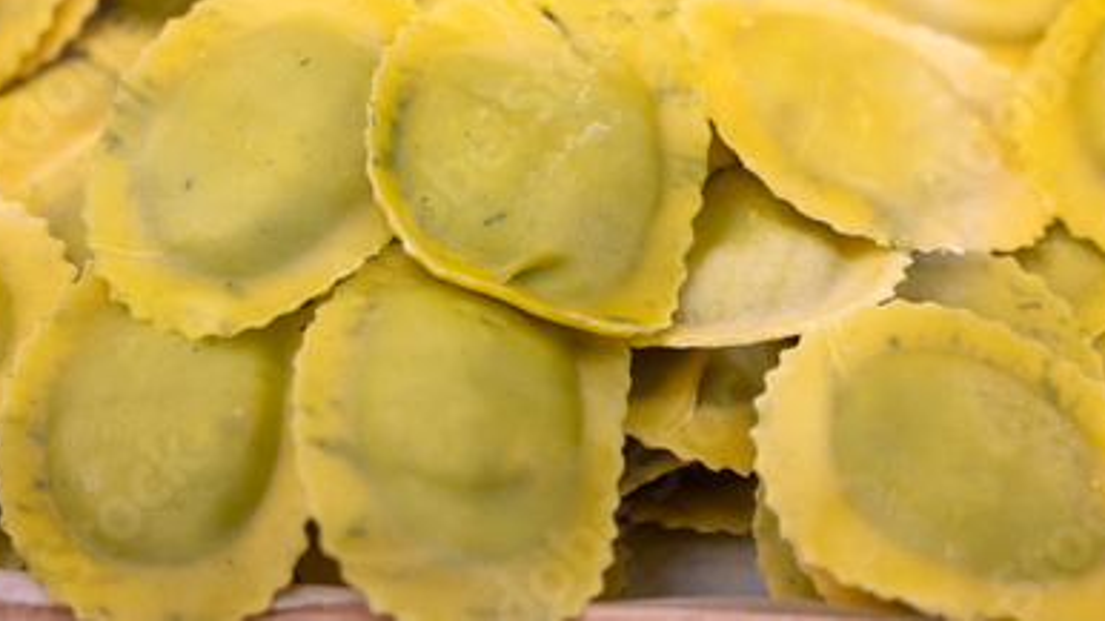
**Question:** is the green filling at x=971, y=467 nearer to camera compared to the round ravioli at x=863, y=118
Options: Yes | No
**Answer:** Yes

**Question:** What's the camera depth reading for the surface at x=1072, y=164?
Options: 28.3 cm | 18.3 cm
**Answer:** 28.3 cm

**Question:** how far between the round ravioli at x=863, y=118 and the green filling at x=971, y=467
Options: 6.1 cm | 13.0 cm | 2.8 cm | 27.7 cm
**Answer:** 6.1 cm

